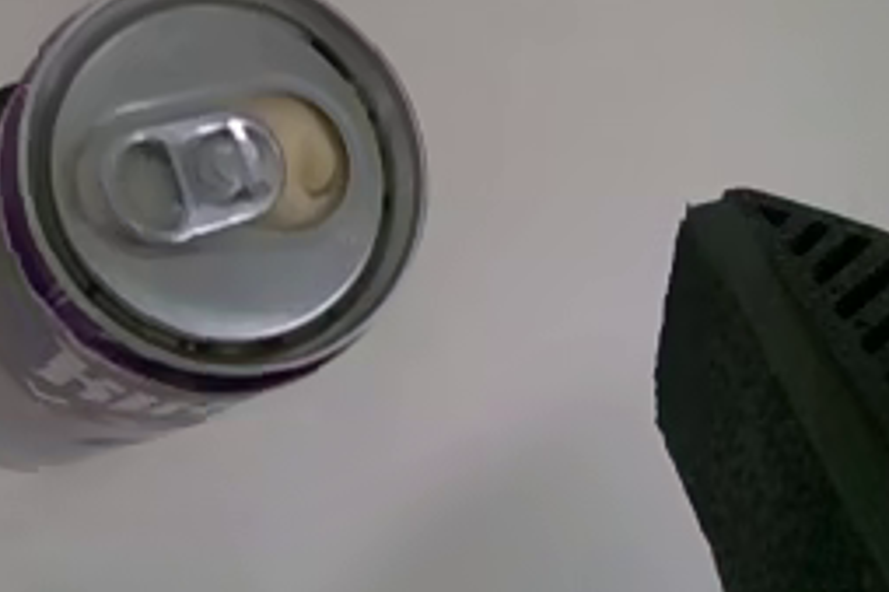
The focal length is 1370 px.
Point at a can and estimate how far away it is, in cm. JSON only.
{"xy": [197, 211], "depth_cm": 18.1}
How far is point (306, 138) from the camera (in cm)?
18.9
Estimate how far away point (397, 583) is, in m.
0.322
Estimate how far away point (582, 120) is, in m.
0.376
